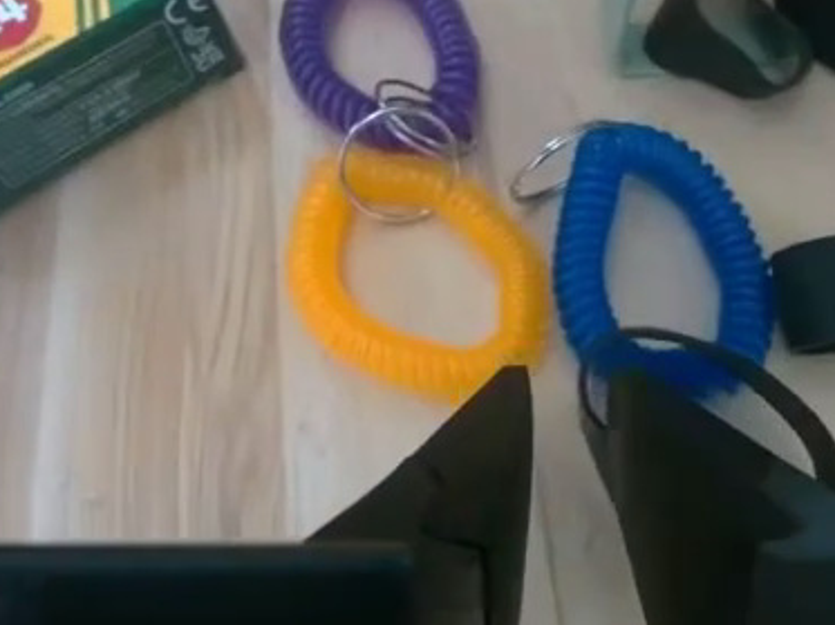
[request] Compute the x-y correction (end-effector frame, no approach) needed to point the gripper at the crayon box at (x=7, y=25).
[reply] Left 10.5cm; up 5.2cm.
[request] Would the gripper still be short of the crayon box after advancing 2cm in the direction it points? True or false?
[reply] True.
